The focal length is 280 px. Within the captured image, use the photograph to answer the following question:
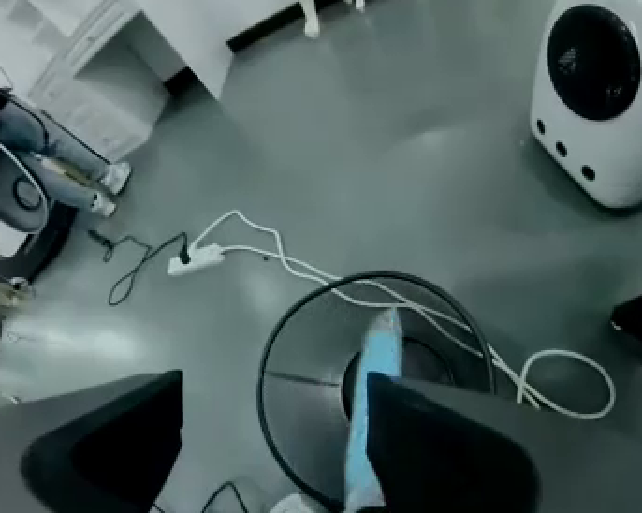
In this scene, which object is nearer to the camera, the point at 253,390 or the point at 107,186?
the point at 253,390

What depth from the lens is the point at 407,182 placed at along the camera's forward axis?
25.87 inches

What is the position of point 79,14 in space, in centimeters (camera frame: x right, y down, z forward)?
(-140.4, -149.0, 97.1)

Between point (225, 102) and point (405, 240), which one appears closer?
point (405, 240)

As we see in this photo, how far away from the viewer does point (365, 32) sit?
1028 mm

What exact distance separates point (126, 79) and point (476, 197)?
196.5cm

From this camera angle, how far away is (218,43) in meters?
1.359

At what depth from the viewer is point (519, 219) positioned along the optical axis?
522 mm

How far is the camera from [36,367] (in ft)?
3.166

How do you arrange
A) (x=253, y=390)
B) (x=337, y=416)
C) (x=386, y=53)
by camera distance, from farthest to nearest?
1. (x=386, y=53)
2. (x=253, y=390)
3. (x=337, y=416)

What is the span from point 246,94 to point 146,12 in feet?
1.976

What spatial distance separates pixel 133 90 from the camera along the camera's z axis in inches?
53.98

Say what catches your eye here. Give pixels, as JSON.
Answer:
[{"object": "blue trash", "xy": [360, 435]}]

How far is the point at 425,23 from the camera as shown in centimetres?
90.6

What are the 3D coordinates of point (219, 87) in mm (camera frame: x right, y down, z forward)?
(-526, -929, 1316)

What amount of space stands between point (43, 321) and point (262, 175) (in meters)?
1.519

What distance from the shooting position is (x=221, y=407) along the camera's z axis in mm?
580

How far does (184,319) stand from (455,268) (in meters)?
0.691
